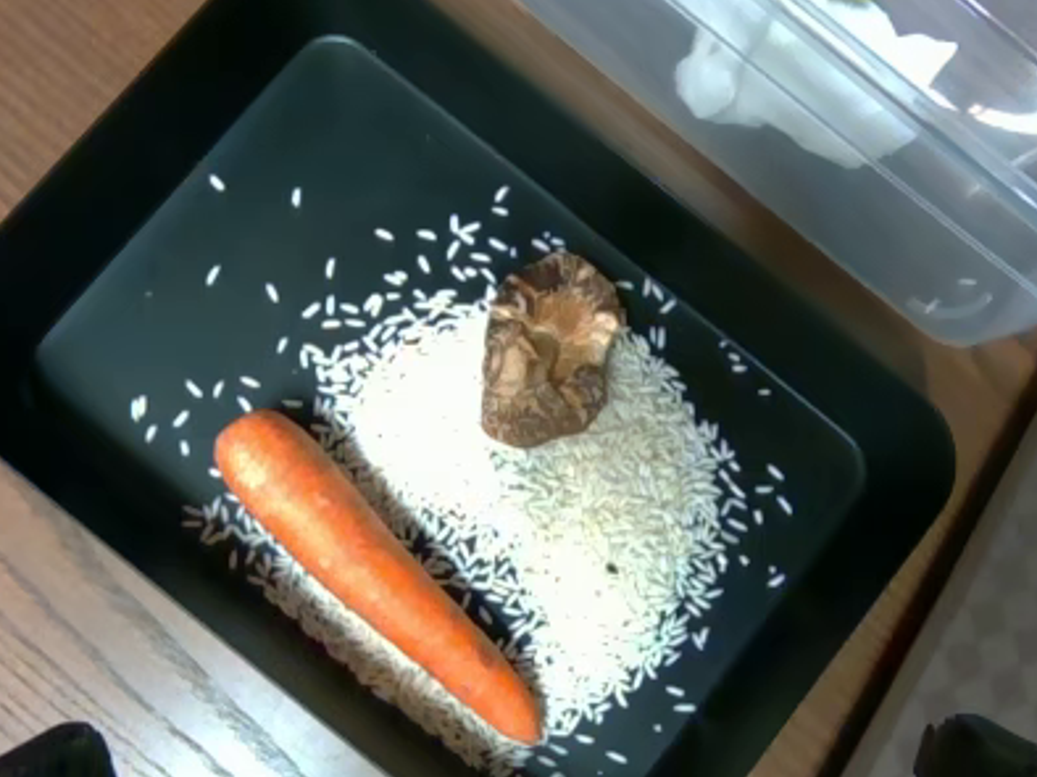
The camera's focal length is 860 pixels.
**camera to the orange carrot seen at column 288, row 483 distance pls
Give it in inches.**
10 in

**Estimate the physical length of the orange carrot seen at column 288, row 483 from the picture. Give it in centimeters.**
13 cm

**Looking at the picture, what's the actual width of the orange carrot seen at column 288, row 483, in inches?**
1 in

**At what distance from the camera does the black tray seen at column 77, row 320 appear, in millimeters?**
284 mm

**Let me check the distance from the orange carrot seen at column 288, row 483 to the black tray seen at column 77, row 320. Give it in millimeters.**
100 mm

